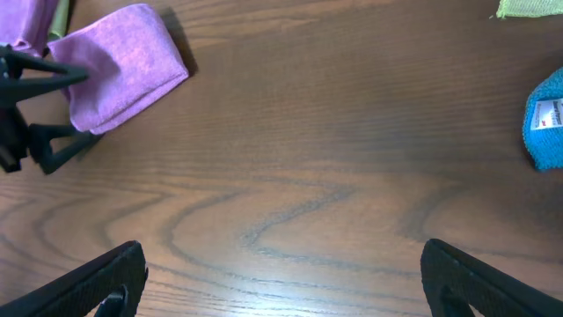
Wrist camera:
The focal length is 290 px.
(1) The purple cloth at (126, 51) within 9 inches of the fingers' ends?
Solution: No.
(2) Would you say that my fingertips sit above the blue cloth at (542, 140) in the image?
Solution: No.
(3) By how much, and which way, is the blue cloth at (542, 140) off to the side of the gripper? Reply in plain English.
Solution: I need to move sideways to line up with the blue cloth at (542, 140), and the move is 18.9 centimetres to the right.
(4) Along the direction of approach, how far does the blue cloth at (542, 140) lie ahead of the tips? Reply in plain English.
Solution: Counting only the direction the gripper points, the blue cloth at (542, 140) is ahead of the jaw tips by 12.0 centimetres.
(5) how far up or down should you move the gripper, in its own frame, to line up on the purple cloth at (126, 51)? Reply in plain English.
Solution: The up/down move of the end effector in its own frame that lines it up with the purple cloth at (126, 51) is 4.6 centimetres up.
